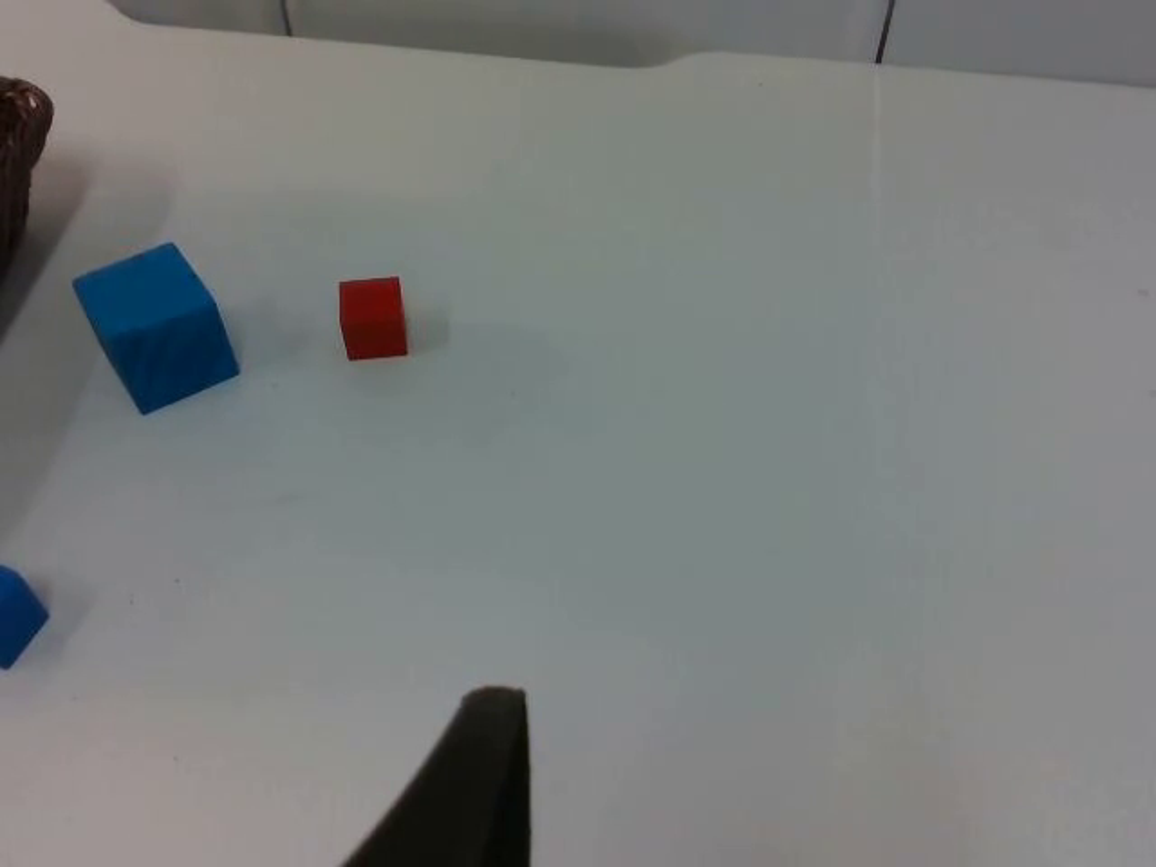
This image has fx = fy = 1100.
From the camera's view, the space between the small red cube at (371, 302) and the small blue cube at (154, 316) lies on which side of the small blue cube at (154, 316), left or right?
right

A bar sliding in from the right side of the image would reach which one last, the small red cube at (371, 302) or the small blue cube at (154, 316)?
the small blue cube

